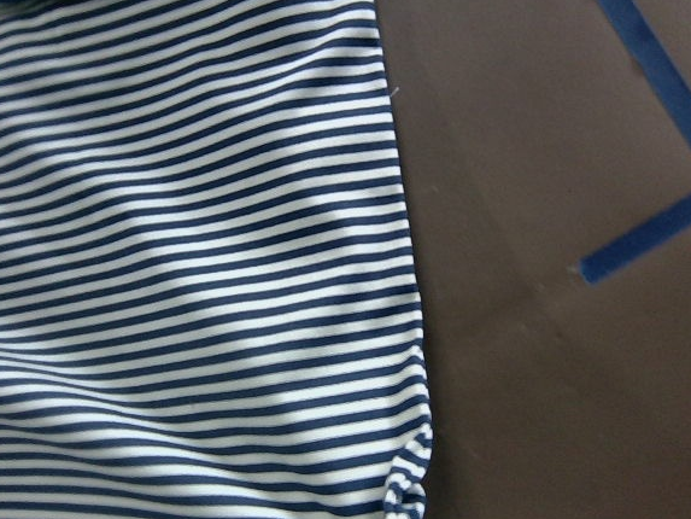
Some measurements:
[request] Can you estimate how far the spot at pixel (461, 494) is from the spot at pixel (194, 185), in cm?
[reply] roughly 16.0 cm
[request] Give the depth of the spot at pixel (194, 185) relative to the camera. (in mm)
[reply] roughly 227 mm
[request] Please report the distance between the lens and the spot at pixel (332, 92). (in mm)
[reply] roughly 216 mm
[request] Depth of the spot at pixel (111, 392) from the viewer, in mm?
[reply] roughly 221 mm
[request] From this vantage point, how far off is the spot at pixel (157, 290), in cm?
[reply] roughly 22.2 cm
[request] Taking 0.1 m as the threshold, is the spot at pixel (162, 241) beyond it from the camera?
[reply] yes
